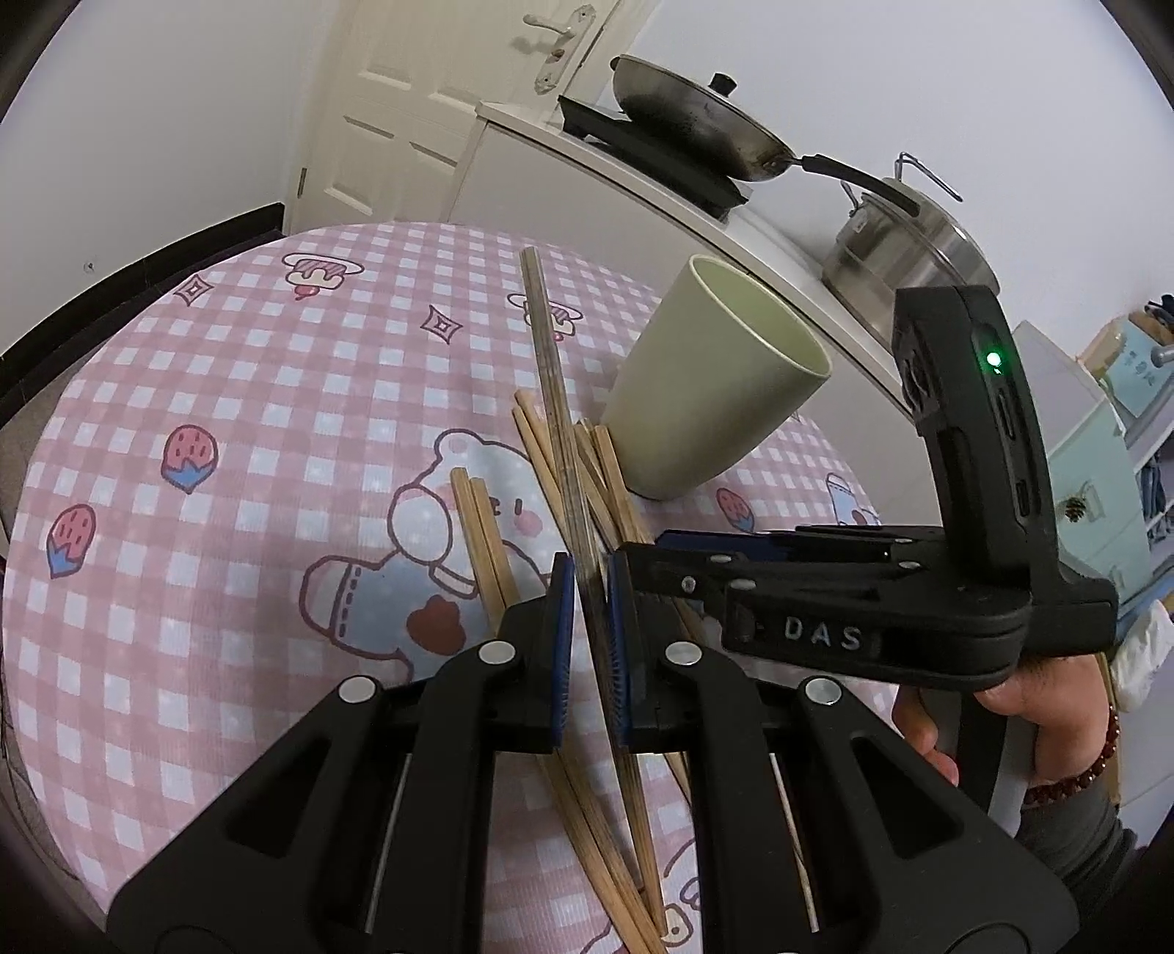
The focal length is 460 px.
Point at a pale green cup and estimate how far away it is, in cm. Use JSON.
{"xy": [705, 390], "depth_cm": 16.9}
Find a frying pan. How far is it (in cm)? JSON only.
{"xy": [698, 125], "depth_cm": 47.6}
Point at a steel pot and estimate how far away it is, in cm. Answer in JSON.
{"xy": [910, 243], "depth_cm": 47.8}
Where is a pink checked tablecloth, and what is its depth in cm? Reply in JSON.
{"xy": [221, 412], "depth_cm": 13.9}
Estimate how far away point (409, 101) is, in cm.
86.2
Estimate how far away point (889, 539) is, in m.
0.142
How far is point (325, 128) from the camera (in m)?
0.959
